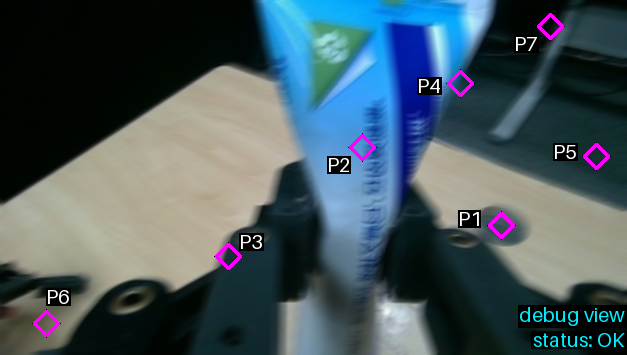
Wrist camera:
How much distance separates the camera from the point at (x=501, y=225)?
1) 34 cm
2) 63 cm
1

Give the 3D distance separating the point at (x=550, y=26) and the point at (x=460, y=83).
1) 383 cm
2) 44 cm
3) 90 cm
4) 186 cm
2

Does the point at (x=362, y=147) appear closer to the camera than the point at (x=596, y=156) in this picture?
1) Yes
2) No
1

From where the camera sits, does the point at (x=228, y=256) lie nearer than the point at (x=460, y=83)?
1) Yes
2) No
1

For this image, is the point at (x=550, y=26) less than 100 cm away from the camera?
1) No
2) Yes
1

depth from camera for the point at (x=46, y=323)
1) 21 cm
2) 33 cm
2

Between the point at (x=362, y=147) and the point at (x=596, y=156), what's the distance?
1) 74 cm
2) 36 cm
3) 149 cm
3

